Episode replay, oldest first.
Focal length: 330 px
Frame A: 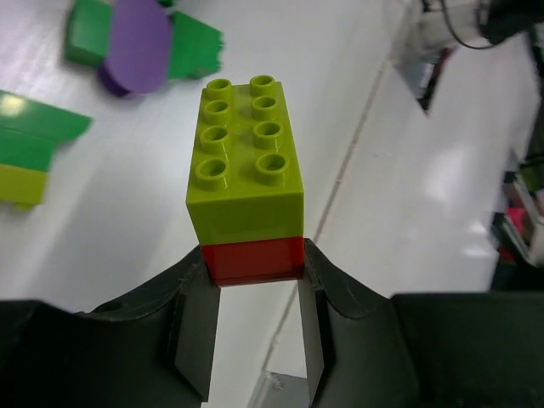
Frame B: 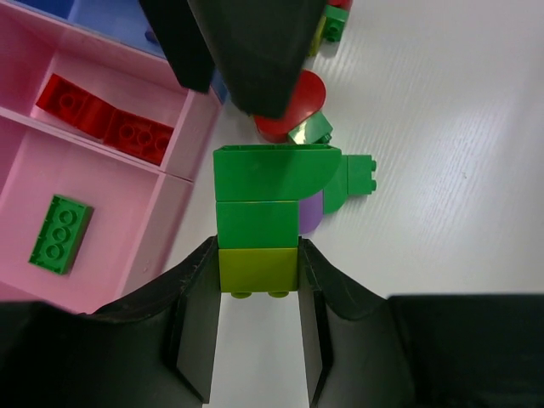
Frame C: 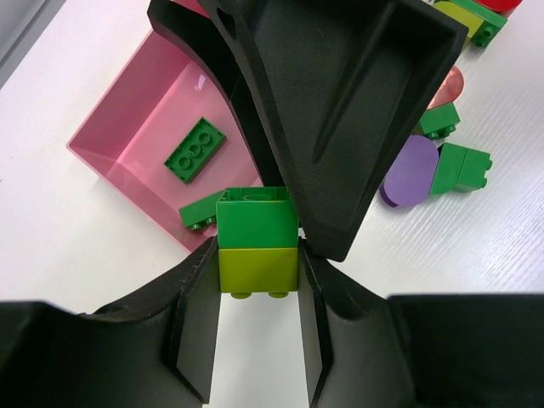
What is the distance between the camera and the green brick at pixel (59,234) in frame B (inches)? 11.4 in
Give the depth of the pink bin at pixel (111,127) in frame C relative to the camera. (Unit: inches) 12.9 in
